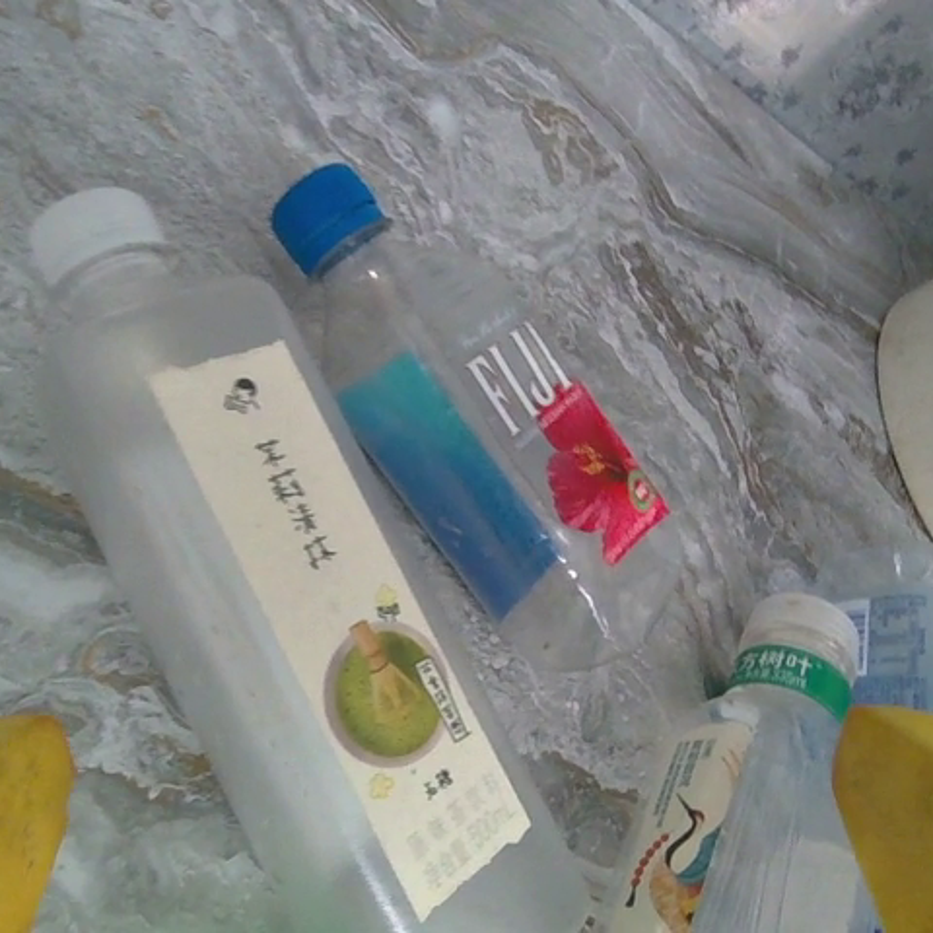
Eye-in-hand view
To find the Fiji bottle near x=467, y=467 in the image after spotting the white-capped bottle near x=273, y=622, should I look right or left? right
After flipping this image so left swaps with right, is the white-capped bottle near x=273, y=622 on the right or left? right
